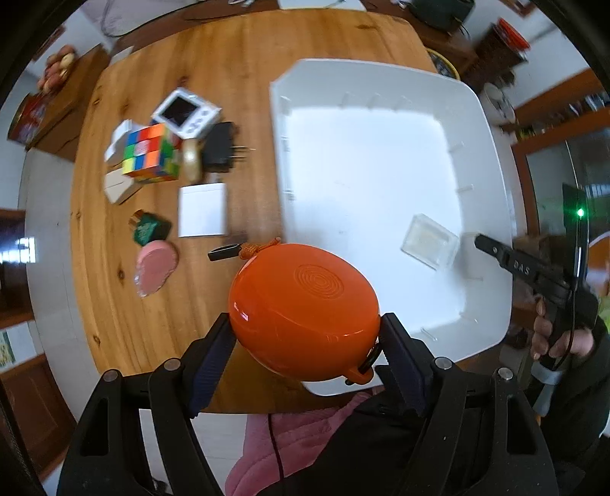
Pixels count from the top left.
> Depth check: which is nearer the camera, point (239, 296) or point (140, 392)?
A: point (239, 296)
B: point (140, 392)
B
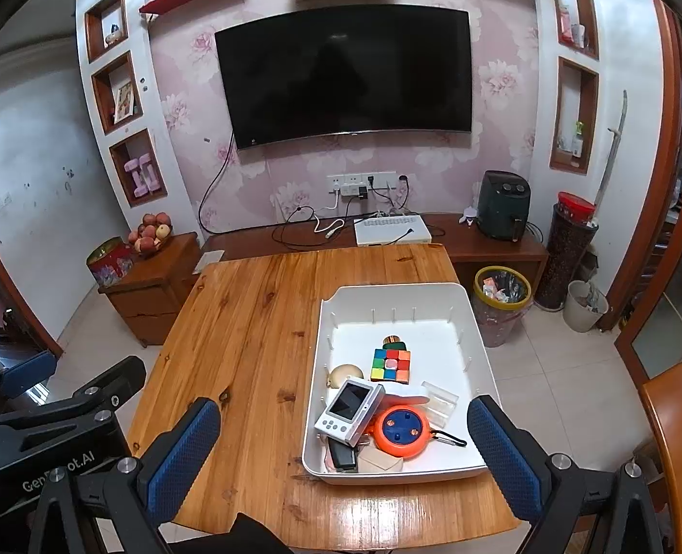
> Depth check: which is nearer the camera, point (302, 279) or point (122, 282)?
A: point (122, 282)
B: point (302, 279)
B
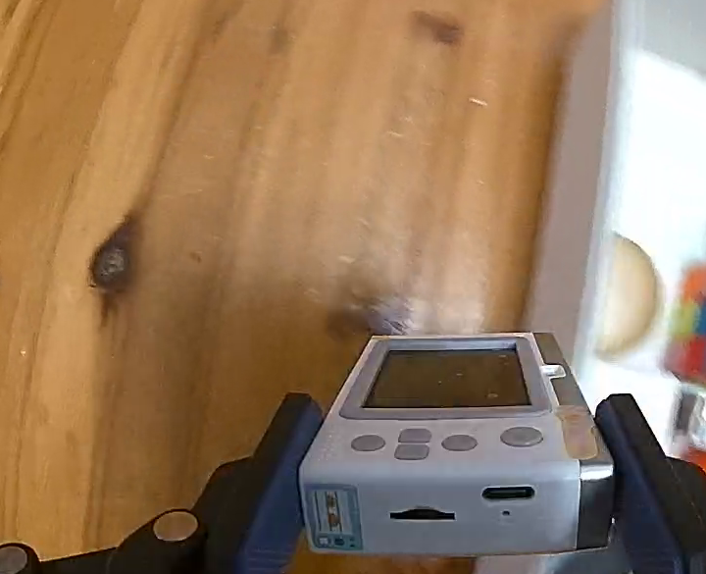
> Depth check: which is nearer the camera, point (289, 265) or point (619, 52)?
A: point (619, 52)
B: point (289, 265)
A
